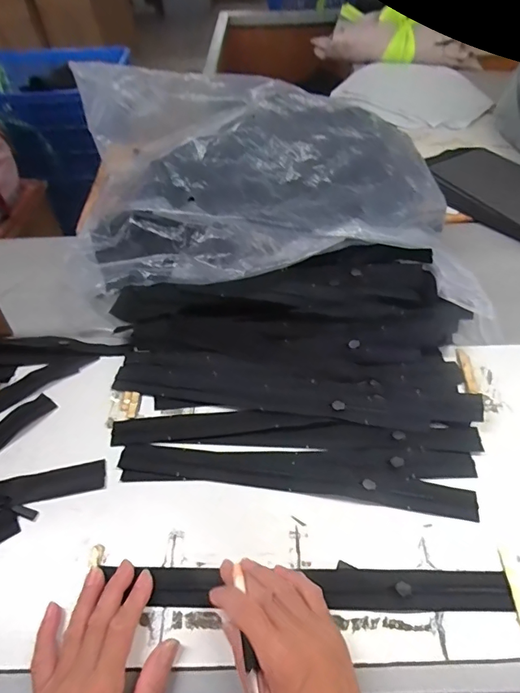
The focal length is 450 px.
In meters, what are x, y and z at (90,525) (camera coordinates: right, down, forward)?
(-0.161, 0.170, 0.426)

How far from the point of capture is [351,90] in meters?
1.04

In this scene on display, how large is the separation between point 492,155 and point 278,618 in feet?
2.77

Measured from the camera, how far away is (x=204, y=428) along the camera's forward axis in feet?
1.60

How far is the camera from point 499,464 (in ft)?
1.48

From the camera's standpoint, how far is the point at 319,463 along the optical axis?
1.501 feet

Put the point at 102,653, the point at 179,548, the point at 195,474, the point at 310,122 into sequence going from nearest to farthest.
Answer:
the point at 102,653, the point at 179,548, the point at 195,474, the point at 310,122

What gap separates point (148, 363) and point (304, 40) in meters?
1.41

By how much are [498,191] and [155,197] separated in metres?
0.66

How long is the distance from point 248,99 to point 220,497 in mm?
517

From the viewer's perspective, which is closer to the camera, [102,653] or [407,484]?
[102,653]

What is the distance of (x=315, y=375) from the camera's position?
51.0 cm

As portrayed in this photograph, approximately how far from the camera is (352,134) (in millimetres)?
595

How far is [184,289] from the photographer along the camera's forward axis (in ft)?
1.88

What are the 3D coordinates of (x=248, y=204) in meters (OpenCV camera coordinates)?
(-0.013, -0.164, 0.518)

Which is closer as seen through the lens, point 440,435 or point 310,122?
point 440,435

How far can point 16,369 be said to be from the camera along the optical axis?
21.17 inches

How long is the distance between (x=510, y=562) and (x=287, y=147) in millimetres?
507

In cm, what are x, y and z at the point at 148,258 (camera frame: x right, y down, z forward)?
(-13.8, -10.9, 55.7)

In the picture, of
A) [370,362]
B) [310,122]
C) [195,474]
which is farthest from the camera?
[310,122]

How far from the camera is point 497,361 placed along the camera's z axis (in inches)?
20.97

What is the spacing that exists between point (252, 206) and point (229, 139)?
108mm

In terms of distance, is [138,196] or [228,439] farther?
[138,196]
